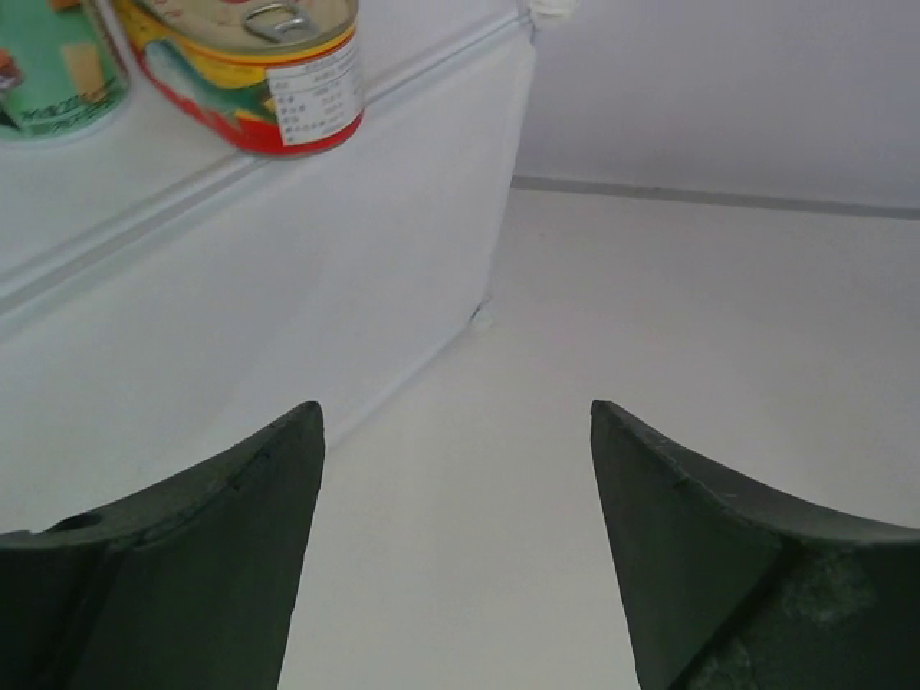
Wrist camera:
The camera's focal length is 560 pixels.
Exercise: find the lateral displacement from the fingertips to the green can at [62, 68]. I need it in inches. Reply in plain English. Best guess: 5.6 in to the left.
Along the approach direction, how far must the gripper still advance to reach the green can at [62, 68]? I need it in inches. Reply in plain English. Close to 5.0 in.
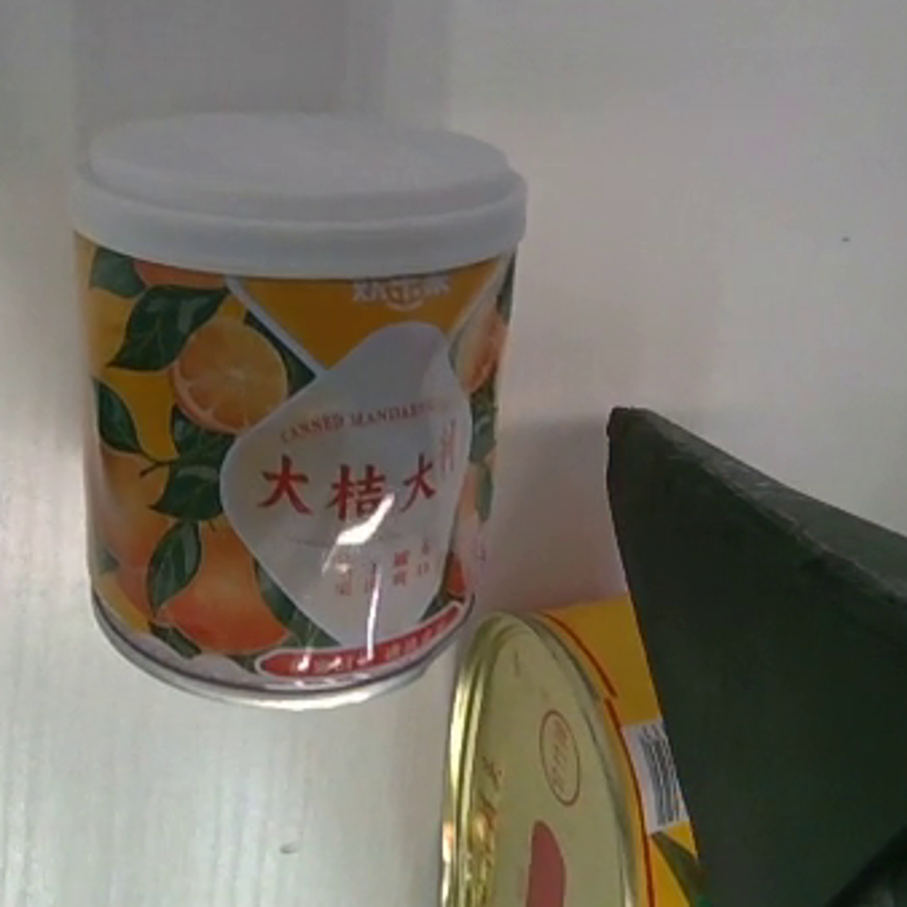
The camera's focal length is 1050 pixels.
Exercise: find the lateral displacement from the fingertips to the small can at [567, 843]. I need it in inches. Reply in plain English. Best guess: 2.0 in to the right.
